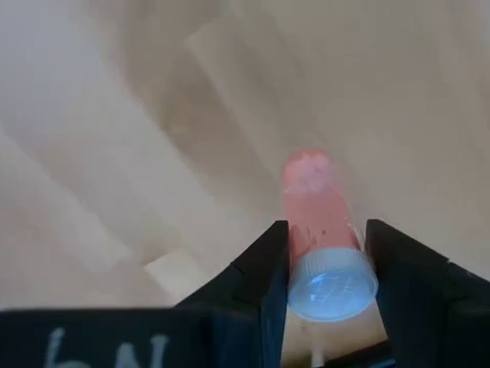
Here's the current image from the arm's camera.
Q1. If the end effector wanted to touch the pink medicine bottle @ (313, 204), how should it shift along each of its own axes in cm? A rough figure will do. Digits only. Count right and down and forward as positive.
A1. 0, -1, 0

